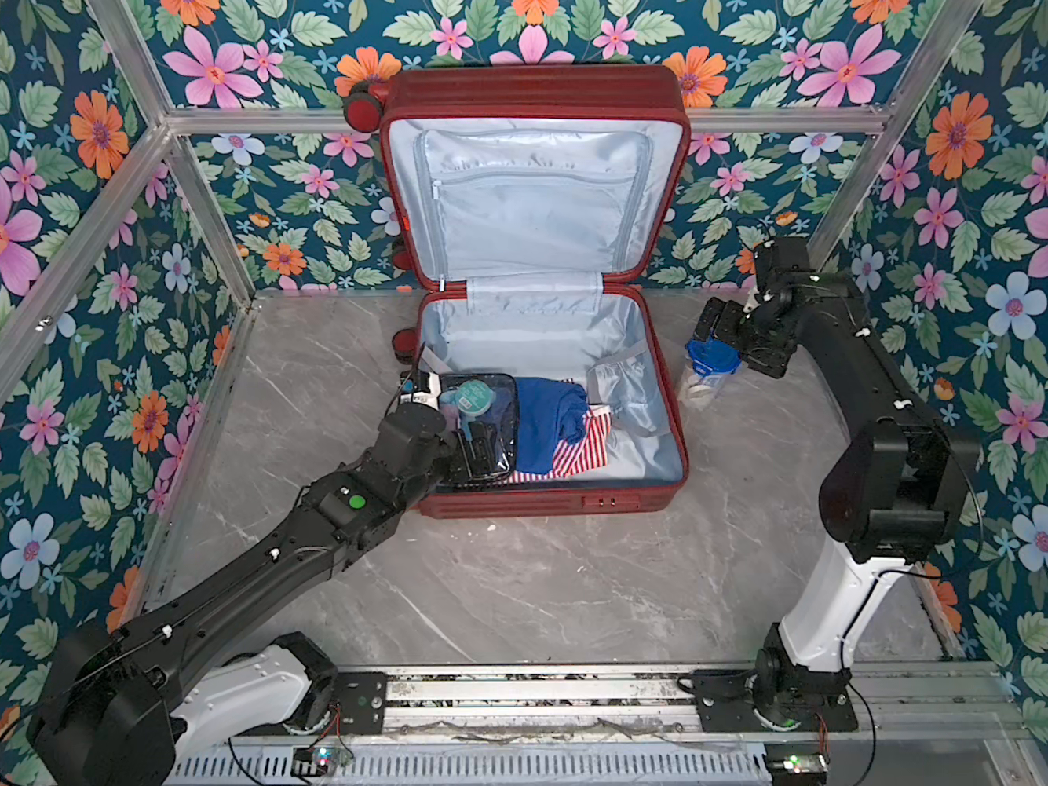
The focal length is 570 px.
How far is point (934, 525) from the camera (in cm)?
51.3
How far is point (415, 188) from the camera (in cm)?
86.7
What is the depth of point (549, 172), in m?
0.845
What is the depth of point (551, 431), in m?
0.912
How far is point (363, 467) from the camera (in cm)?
60.9
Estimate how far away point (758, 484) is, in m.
0.955
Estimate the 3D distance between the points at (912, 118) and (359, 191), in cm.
93.8
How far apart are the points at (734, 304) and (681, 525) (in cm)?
35.7
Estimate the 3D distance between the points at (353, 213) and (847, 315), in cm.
84.4
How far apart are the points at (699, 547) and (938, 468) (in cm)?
42.5
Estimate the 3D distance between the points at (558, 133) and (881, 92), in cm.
57.3
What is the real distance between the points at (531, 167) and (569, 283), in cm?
27.3
